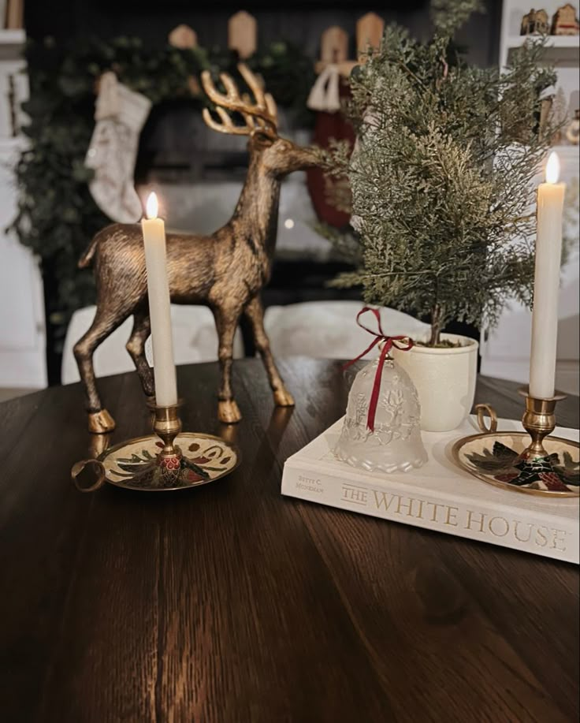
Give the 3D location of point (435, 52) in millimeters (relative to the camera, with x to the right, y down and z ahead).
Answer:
(207, -439, 866)

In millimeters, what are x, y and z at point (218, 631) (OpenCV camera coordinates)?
(-57, 216, 489)

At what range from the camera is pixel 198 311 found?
212cm

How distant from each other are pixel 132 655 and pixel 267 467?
0.37 m

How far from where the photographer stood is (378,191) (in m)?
0.81

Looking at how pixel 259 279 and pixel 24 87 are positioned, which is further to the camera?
pixel 24 87

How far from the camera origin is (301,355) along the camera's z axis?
2164mm

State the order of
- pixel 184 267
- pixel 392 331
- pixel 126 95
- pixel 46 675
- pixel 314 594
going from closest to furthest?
pixel 46 675
pixel 314 594
pixel 184 267
pixel 392 331
pixel 126 95

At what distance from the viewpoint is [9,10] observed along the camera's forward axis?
3.03 metres

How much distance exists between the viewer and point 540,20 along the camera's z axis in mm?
1242

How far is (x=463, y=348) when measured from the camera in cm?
85

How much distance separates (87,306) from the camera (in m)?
3.05

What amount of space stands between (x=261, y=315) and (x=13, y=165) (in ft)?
8.66

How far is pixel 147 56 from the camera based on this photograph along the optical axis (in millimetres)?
2881

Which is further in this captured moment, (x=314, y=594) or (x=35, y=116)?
(x=35, y=116)

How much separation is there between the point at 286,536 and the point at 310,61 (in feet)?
9.09

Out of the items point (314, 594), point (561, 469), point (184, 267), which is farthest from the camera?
point (184, 267)

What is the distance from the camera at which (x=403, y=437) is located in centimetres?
71

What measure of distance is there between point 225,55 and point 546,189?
2.65m

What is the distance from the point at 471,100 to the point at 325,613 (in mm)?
657

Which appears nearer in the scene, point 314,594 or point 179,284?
point 314,594

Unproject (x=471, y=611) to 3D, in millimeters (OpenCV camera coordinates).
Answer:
(152, 208, 508)

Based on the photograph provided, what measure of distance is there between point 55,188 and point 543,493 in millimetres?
2862
